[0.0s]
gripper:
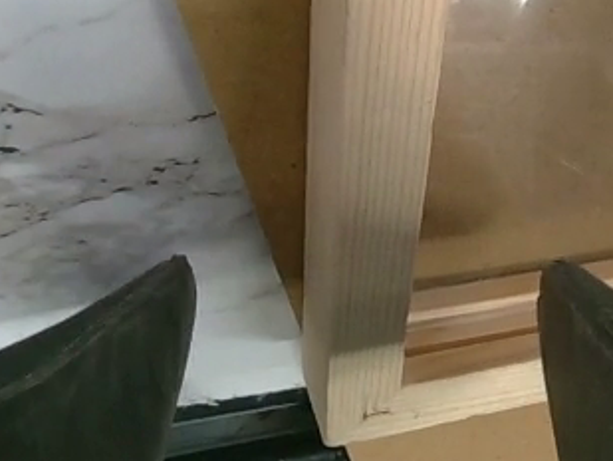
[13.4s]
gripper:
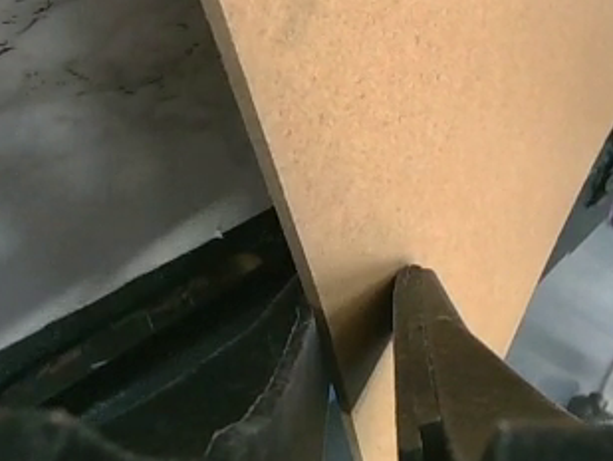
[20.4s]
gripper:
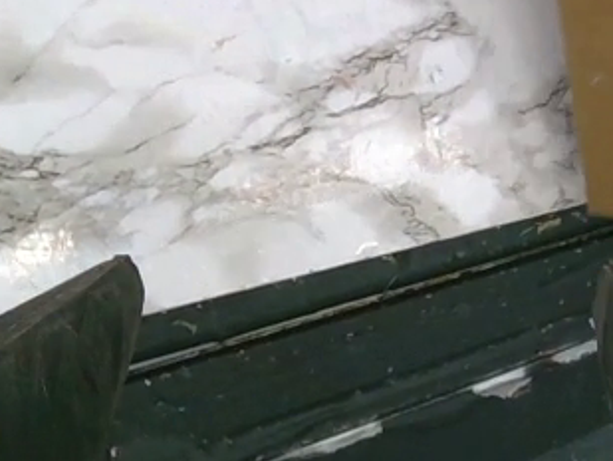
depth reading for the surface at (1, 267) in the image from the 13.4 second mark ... 13.4 cm
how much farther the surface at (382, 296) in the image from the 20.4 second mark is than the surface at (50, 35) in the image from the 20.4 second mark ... 8.2 cm
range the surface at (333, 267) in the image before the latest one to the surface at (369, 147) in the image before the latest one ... 2.0 cm
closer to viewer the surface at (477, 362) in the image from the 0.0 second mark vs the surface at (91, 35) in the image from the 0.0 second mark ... the surface at (91, 35) in the image from the 0.0 second mark
